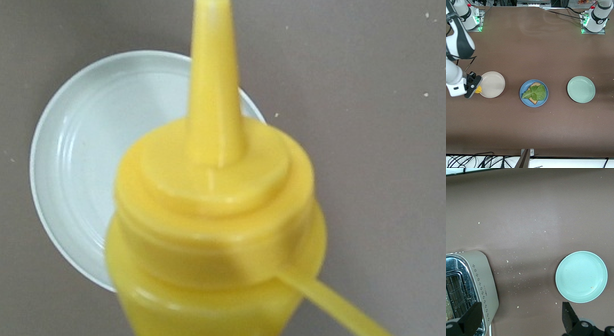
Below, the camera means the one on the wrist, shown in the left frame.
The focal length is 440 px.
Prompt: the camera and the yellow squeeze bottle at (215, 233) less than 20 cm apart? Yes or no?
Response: Yes.

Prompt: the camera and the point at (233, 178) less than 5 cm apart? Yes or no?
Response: No.

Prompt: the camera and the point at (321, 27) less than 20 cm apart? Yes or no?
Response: No.

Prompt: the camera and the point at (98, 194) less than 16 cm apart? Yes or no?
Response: No.

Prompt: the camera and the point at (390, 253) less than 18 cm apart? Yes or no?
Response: No.

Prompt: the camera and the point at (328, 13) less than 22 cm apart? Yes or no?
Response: No.

